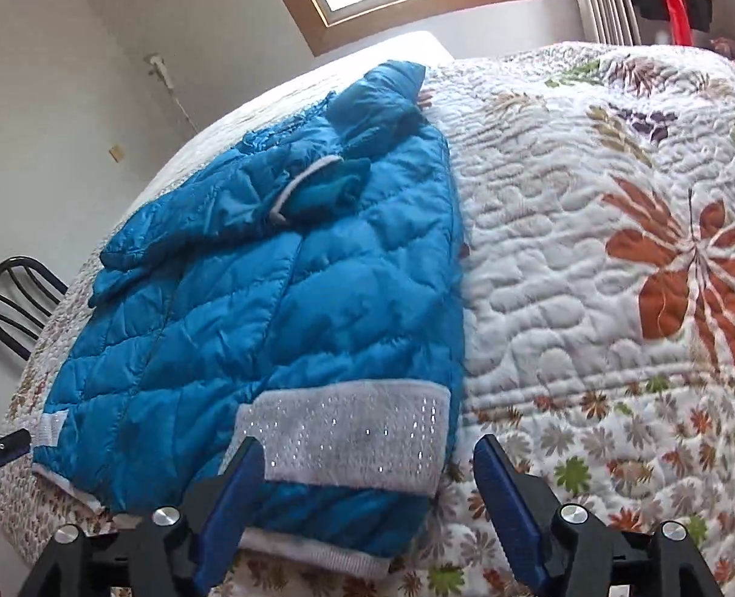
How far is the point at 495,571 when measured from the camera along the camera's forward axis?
0.097 m

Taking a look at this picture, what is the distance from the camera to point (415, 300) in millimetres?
154

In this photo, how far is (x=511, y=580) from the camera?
0.092m

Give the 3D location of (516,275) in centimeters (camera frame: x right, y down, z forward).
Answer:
(7.6, -1.3, 18.1)

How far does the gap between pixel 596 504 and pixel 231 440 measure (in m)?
0.156

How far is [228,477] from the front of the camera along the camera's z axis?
0.288ft

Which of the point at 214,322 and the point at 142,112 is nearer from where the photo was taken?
the point at 214,322

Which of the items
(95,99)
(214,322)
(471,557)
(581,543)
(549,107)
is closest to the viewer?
(581,543)

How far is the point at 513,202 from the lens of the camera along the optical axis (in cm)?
22.0

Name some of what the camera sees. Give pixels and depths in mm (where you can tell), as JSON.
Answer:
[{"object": "white-trimmed cuff", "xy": [321, 185], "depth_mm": 263}, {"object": "jacket", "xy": [260, 307], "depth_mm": 208}, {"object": "band", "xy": [357, 434]}]

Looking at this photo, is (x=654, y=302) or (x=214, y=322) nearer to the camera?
(x=654, y=302)

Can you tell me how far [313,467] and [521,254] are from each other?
150 mm

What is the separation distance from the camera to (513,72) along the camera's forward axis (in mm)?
449

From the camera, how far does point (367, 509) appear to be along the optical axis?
0.353 feet

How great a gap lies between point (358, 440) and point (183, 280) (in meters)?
0.225

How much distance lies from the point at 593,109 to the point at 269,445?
15.12 inches

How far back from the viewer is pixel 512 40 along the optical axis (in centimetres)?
152.8

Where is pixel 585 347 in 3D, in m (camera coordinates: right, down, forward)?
(0.095, 0.019, 0.142)
